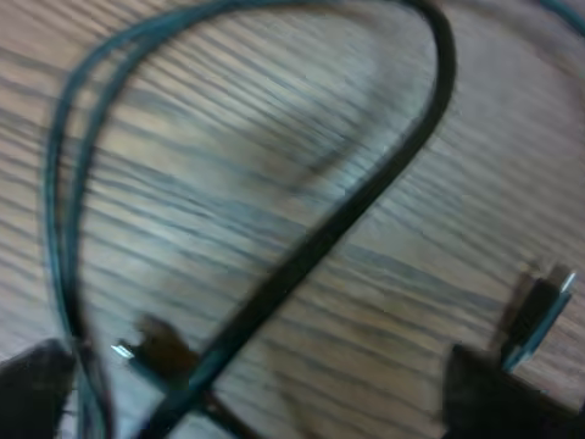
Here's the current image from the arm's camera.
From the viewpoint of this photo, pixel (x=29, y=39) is 13.6 cm away.
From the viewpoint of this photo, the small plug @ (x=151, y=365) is 14.4 cm away.
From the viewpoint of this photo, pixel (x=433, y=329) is 14.8 cm away.
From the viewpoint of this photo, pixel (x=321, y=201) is 14.4 cm away.
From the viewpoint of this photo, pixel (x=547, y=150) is 14.5 cm away.
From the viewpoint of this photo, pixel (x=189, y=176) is 14.2 cm away.
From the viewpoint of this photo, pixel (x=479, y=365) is 8.2 cm away.
